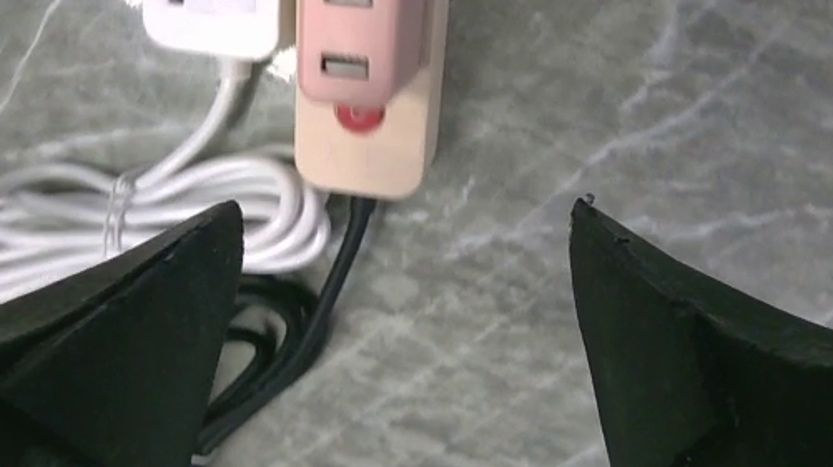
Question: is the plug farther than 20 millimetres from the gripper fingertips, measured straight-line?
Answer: yes

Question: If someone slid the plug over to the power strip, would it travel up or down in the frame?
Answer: down

